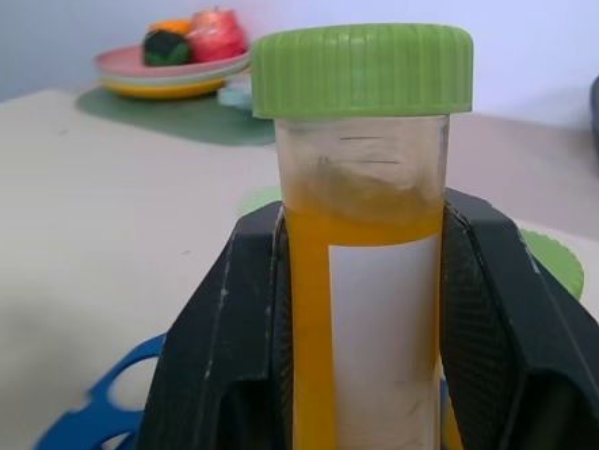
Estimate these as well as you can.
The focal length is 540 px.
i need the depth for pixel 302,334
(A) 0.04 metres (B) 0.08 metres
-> (B) 0.08 metres
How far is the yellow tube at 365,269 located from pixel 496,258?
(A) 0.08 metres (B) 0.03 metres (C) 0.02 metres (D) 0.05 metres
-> (C) 0.02 metres
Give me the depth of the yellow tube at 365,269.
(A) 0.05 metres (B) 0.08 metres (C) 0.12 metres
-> (B) 0.08 metres
